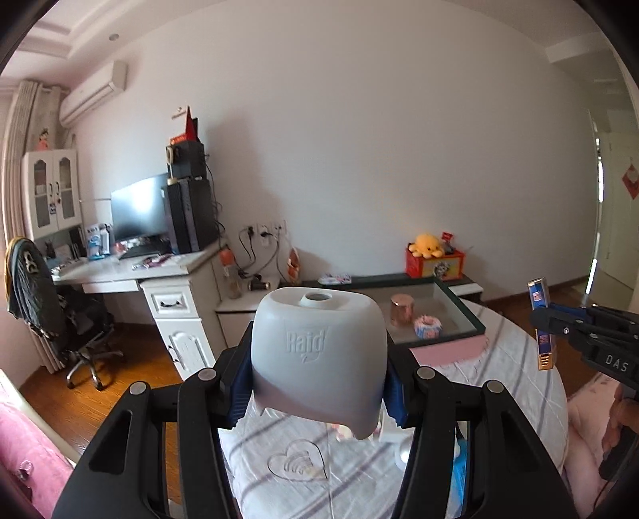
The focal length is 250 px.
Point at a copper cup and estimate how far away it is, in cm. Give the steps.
Pixel: (402, 303)
Opposite edges: (401, 326), (402, 293)
Size in the image = √((402 − 401)² + (326 − 293)²) = 33 px
Physical size ≈ 6.5 cm
Depth = focal length × physical size / size in the image = 250 × 6.5 / 33 = 49.2 cm
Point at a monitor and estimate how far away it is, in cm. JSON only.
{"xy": [136, 204], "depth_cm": 124.9}
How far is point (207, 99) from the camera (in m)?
1.200
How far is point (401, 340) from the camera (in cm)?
42.0
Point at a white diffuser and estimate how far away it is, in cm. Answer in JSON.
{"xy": [318, 348], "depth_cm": 7.2}
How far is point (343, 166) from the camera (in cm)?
134.1
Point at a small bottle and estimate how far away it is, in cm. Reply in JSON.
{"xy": [231, 278], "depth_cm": 125.3}
